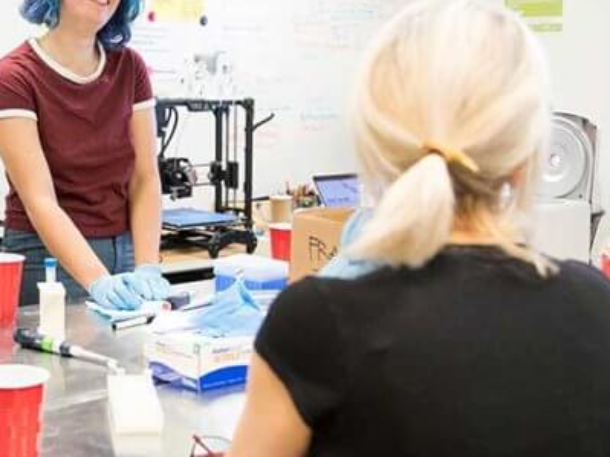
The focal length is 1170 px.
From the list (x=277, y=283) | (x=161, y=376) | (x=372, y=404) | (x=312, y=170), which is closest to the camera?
(x=372, y=404)

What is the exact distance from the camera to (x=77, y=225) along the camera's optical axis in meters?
2.63

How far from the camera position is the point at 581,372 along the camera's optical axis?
112 cm

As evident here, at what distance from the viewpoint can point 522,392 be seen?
1.09 metres

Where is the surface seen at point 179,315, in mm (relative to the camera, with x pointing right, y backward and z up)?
(-225, -2086, -156)

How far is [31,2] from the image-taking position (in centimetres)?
263

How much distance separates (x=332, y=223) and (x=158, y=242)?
0.78 metres

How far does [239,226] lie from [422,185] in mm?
2827

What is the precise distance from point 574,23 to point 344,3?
988mm

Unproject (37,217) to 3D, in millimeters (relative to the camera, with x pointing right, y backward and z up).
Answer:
(-572, -2456, 24)

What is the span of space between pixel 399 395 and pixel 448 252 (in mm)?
151

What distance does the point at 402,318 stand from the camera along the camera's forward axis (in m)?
1.09

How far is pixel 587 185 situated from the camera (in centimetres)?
438

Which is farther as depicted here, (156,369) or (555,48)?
(555,48)

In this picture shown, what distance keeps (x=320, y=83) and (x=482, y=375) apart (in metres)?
3.96

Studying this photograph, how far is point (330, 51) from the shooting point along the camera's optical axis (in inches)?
197

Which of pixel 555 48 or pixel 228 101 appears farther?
pixel 555 48

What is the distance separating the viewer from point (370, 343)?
1.08 metres

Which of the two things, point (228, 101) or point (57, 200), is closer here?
point (57, 200)

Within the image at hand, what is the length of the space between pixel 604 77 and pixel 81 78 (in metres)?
3.08

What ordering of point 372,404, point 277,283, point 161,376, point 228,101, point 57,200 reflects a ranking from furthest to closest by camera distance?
point 228,101
point 57,200
point 277,283
point 161,376
point 372,404

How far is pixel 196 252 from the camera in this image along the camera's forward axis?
3.83m

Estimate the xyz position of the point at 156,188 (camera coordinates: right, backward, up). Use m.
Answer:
(-0.36, -2.79, 0.10)
